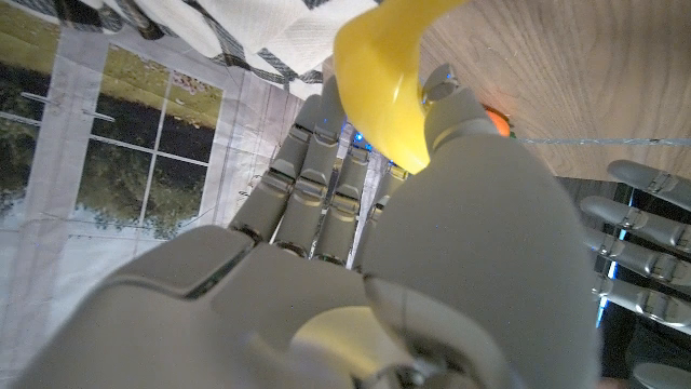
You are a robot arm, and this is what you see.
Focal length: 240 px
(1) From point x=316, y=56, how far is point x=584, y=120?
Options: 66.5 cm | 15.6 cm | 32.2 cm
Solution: 32.2 cm
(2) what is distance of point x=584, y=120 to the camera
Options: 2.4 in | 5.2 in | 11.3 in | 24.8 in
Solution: 11.3 in
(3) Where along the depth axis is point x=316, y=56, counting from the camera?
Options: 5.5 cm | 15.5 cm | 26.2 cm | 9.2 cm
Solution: 26.2 cm
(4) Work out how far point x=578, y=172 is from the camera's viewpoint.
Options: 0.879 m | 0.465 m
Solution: 0.465 m
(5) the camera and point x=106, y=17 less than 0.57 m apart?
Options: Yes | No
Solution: Yes
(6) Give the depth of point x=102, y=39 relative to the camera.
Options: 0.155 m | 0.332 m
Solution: 0.332 m
